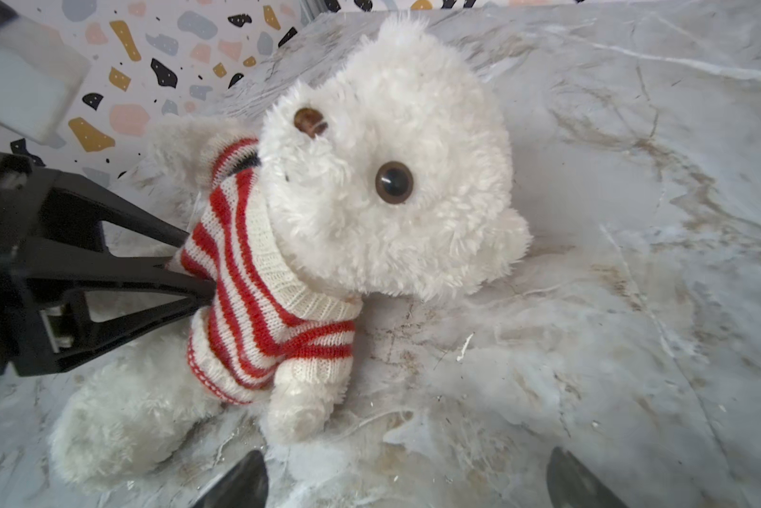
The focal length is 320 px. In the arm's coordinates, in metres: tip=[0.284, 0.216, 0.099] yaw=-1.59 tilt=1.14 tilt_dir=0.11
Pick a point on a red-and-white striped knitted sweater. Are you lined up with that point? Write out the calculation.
Red-and-white striped knitted sweater: pixel (267, 323)
Going straight down, the gripper lands at: (452, 498)
Gap right in the picture ≈ -0.078 m
Gap up in the picture ≈ 0.069 m
Picture right, in the arm's axes = (cos(yaw), sin(yaw)) = (cos(-1.59), sin(-1.59)) = (-0.019, -1.000)
Picture up, in the arm's axes = (-sin(yaw), cos(yaw)) = (1.000, -0.019)
Move = gap right × picture right + gap up × picture up = -0.078 × (-0.019, -1.000) + 0.069 × (1.000, -0.019) = (0.070, 0.077) m
Goal = tip + move = (0.284, 0.216) + (0.070, 0.077) = (0.354, 0.293) m
Distance to move = √(0.070² + 0.077²) = 0.104 m
Lined up (within 0.02 m)? 0.104 ≥ 0.02, so no
